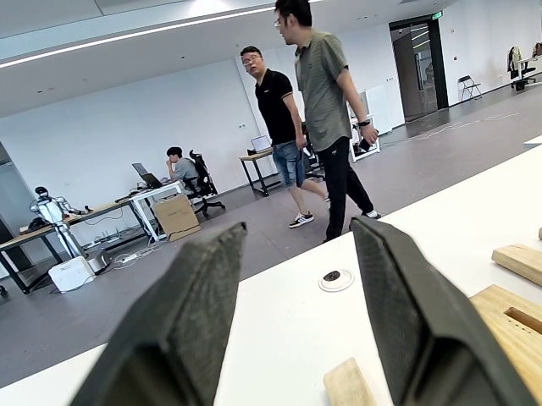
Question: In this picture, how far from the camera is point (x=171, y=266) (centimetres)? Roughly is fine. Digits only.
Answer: 7

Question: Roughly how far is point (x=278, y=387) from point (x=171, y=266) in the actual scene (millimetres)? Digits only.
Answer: 286

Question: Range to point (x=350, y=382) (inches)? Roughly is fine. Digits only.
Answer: 10

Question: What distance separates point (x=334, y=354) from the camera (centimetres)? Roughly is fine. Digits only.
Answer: 31

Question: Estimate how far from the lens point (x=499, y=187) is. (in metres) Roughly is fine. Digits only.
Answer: 0.58

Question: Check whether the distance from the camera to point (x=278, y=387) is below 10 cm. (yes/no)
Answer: No.

